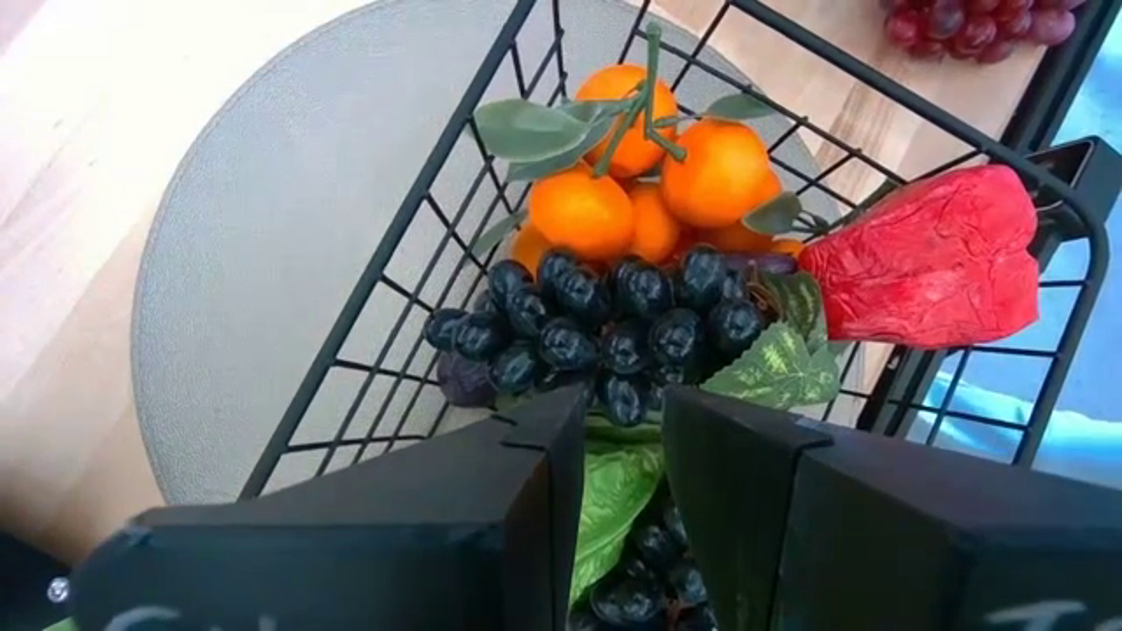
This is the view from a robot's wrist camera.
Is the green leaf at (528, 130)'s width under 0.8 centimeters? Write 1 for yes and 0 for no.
0
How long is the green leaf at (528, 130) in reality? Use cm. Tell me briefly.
3.9 centimeters, roughly.
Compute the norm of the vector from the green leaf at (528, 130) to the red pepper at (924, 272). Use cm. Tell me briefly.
Just about 14.7 centimeters.
